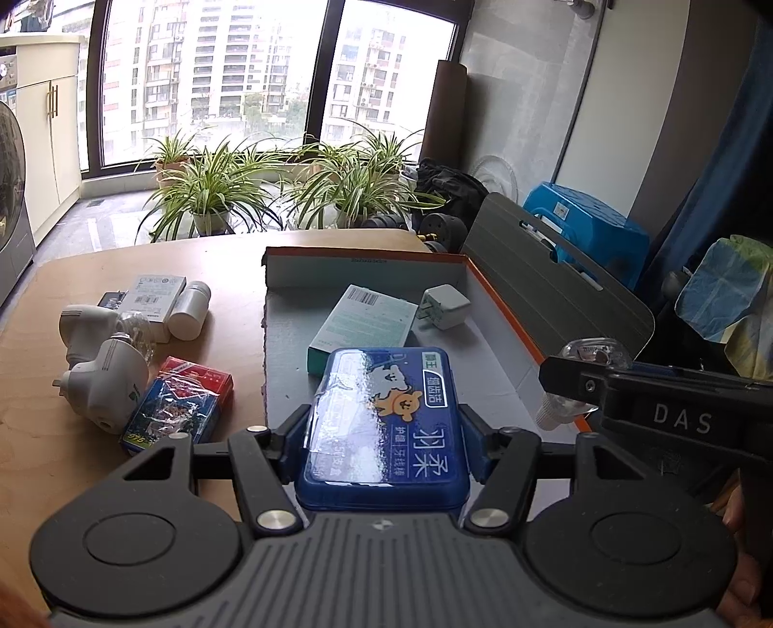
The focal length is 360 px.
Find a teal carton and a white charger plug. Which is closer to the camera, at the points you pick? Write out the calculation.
Teal carton: at (363, 326), depth ≈ 29.7 cm
White charger plug: at (445, 306), depth ≈ 35.0 cm
Compare the depths: 29.7 < 35.0
Closer: teal carton
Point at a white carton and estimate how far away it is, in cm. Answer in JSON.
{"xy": [154, 297], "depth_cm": 28.5}
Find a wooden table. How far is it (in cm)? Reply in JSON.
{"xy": [121, 270], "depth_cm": 34.6}
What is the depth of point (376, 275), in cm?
38.4
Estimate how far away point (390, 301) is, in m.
0.331
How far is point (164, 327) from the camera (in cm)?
27.0
